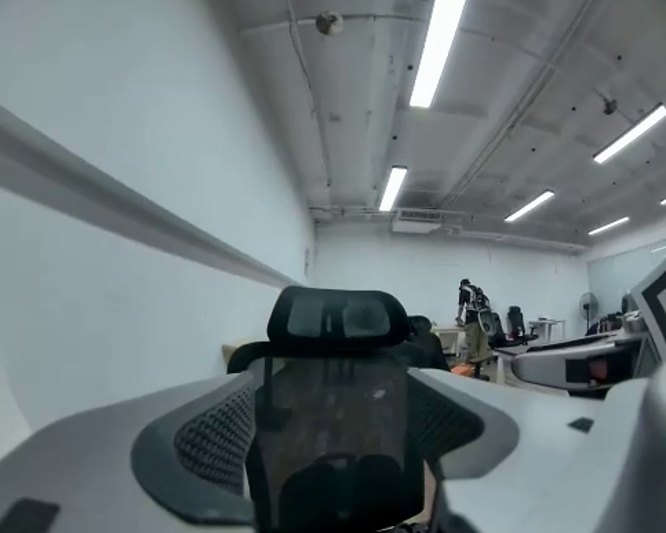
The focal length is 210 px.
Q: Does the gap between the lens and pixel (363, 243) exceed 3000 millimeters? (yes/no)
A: yes
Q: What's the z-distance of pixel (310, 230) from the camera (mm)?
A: ~4037 millimeters
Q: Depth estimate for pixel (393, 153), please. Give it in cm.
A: ~278.6 centimeters
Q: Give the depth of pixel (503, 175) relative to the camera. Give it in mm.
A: ~2954 millimeters
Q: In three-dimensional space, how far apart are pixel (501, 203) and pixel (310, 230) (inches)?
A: ~164.0 inches
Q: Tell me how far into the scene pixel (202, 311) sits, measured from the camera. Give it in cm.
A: ~120.6 centimeters
